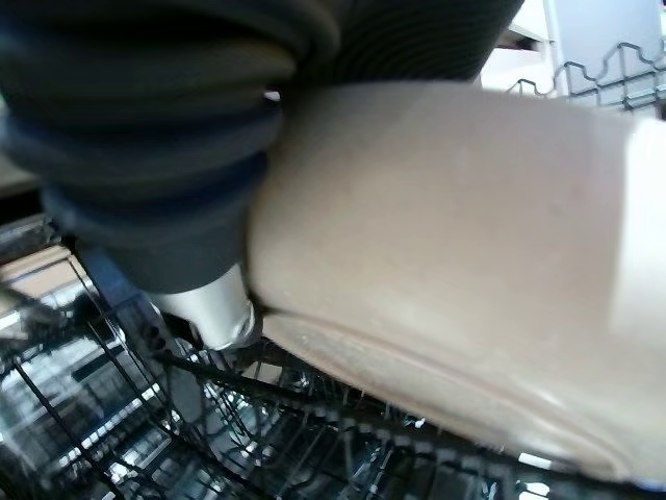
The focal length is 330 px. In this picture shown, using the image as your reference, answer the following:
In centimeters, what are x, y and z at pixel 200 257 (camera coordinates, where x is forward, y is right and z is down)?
(8.0, -2.8, -0.2)

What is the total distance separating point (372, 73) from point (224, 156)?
0.121 ft

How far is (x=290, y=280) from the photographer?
3.60 inches

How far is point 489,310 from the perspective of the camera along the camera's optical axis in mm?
70

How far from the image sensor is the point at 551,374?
70 mm

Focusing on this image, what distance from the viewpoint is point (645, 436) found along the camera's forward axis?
0.07 metres

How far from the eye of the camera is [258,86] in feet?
0.20

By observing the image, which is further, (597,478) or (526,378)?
(597,478)

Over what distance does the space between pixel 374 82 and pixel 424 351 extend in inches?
2.51

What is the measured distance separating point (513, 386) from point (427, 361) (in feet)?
0.06

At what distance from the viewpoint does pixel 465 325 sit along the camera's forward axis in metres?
0.07

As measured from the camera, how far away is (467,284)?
0.235 ft

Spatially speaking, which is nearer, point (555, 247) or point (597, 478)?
point (555, 247)

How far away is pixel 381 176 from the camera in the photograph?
7.7 cm

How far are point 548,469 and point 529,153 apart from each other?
0.397 ft

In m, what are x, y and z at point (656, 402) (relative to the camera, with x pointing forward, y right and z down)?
(0.070, 0.074, 0.030)

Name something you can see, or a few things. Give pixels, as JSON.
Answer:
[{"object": "dishwasher rack", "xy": [312, 436]}, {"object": "beige plate", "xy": [437, 260]}]
